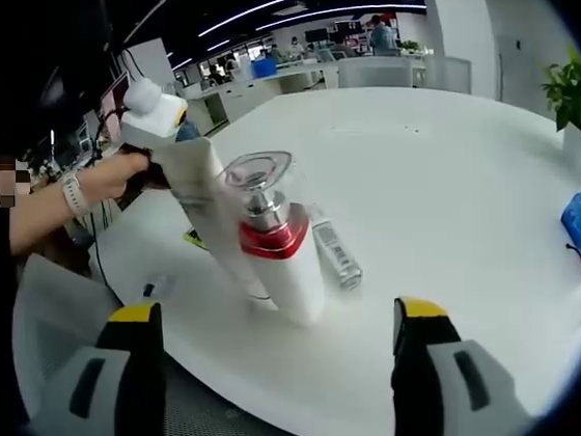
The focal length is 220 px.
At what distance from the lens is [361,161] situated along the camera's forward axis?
39.3cm

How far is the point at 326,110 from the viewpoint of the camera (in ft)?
2.220

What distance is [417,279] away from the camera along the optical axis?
202 mm

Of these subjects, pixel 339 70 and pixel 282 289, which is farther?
pixel 339 70

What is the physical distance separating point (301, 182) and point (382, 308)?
0.259 meters

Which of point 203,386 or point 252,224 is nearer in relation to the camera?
point 252,224

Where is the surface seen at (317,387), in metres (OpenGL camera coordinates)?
(0.027, -0.151, -0.150)

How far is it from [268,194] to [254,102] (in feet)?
9.276

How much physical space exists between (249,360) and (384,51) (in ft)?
12.998

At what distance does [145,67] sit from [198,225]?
180.20 inches

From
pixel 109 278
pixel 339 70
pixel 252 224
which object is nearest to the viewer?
pixel 252 224

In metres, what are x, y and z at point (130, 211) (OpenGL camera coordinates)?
(-0.444, 0.013, -0.490)

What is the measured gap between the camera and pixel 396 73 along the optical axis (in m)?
0.840

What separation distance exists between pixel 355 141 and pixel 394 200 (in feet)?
0.716

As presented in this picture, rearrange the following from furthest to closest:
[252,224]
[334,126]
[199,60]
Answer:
[199,60] → [334,126] → [252,224]

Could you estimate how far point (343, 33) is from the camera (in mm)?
3196

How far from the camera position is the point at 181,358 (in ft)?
0.613

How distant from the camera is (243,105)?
101.78 inches

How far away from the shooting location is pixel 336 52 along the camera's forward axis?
2.753 m

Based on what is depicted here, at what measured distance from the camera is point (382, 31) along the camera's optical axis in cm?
233.3

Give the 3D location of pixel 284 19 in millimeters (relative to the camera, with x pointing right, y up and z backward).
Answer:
(-43, 4654, -3549)

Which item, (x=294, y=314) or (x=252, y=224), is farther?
(x=294, y=314)

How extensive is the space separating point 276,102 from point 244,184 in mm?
1007
